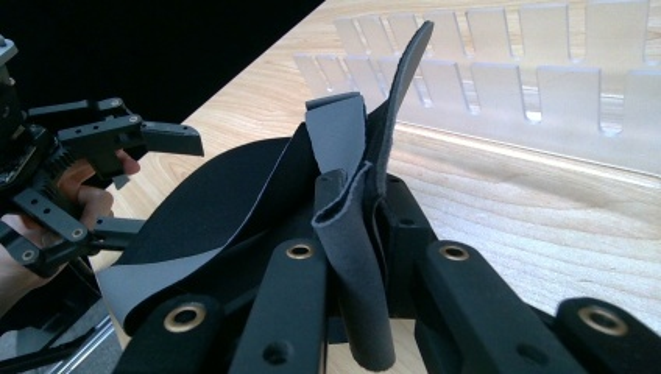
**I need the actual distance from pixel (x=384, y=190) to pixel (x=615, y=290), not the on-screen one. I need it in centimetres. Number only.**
15.1

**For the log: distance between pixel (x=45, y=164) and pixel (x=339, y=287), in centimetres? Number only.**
20.9

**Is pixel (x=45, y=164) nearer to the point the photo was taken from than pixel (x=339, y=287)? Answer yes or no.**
No.

